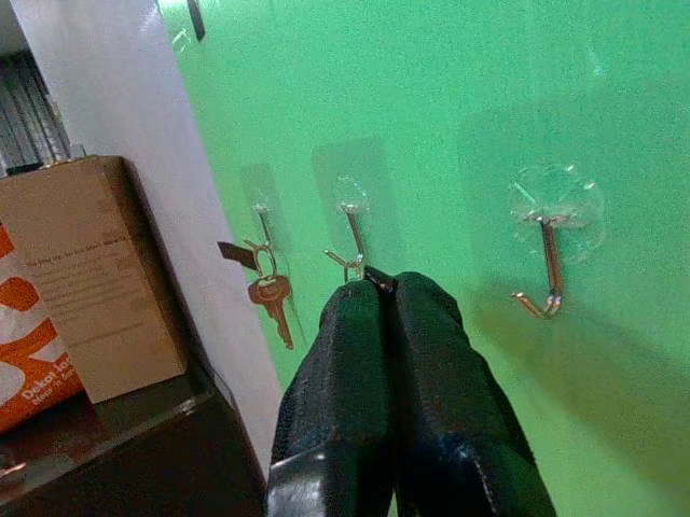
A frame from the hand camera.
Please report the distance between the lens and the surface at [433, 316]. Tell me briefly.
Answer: Looks like 3.2 in.
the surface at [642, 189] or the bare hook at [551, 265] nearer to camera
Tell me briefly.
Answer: That would be the surface at [642, 189].
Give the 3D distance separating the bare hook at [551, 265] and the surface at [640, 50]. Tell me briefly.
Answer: Around 1.9 in.
